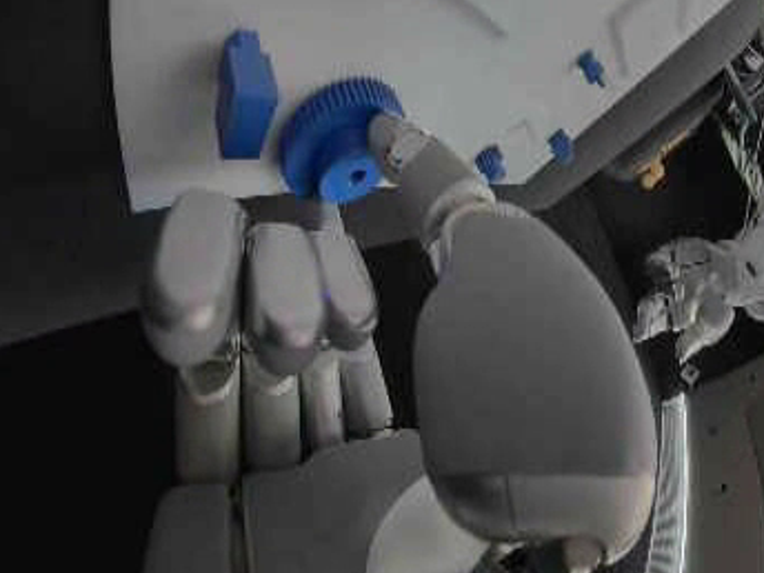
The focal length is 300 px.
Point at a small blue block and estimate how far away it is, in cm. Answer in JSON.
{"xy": [247, 94], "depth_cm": 6.4}
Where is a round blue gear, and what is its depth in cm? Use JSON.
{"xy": [325, 152], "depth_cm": 12.4}
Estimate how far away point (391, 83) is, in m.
0.123
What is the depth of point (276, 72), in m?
0.092
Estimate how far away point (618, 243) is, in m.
2.077
